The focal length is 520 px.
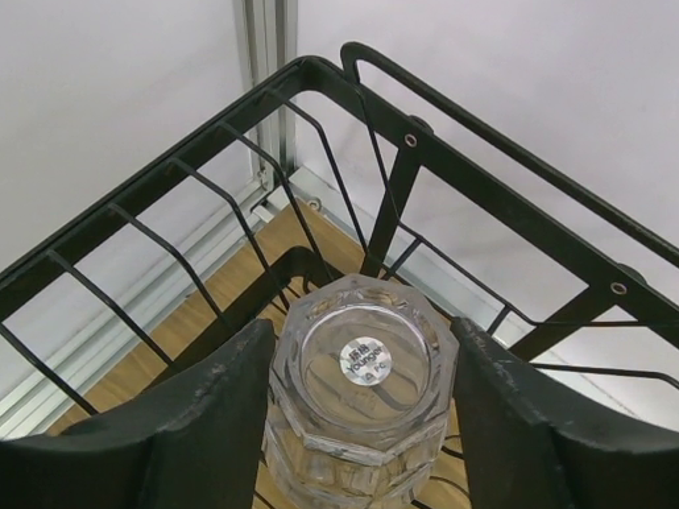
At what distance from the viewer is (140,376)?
15.20 inches

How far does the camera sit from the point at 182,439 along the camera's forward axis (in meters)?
0.077

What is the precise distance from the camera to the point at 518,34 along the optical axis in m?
0.252

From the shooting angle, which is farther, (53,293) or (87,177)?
(53,293)

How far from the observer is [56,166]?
30.8cm

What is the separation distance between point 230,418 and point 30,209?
274 mm

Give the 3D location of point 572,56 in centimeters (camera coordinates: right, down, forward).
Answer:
(11.1, -9.4, 24.0)

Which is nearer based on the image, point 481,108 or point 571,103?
point 571,103

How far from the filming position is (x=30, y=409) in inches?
15.64

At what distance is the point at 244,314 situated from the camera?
0.370 m

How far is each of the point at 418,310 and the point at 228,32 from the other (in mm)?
278

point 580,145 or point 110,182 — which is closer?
point 580,145

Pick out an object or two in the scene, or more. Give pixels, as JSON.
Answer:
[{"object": "clear glass cup", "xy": [364, 413]}]

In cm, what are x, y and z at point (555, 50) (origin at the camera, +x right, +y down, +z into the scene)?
(10.5, -9.8, 24.5)

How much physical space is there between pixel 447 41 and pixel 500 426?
0.802 feet

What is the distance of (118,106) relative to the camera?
0.313 meters

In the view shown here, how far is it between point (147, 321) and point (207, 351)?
9.3 cm

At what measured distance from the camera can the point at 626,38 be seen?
0.219 meters
